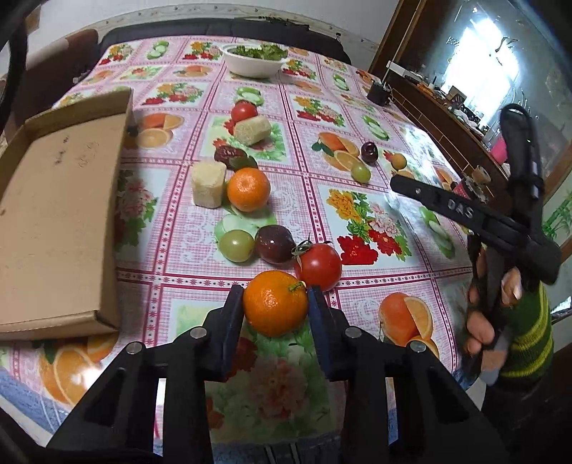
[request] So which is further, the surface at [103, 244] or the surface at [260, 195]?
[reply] The surface at [260, 195]
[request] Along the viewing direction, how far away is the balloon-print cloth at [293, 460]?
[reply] No balloon-print cloth in view, so I can't say.
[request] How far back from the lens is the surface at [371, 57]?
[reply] 125.6 cm
